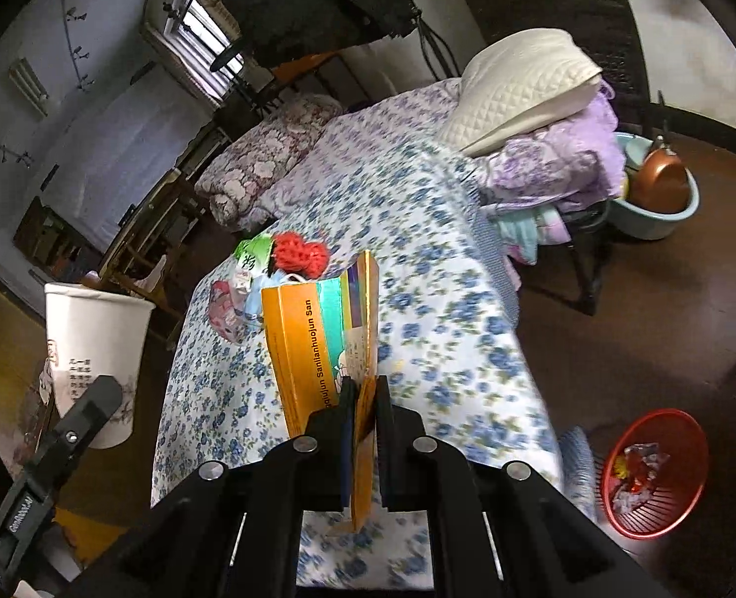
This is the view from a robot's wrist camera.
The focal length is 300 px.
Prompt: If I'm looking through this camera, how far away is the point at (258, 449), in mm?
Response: Somewhere near 239 mm.

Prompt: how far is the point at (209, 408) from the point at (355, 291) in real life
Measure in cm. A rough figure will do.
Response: Close to 30 cm.

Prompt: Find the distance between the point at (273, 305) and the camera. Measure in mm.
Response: It's about 128 mm away.

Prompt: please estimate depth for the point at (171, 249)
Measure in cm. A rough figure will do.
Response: The point at (171, 249) sits about 143 cm away.

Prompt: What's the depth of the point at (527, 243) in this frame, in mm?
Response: Roughly 485 mm from the viewpoint.

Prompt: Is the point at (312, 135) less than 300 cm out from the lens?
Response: yes

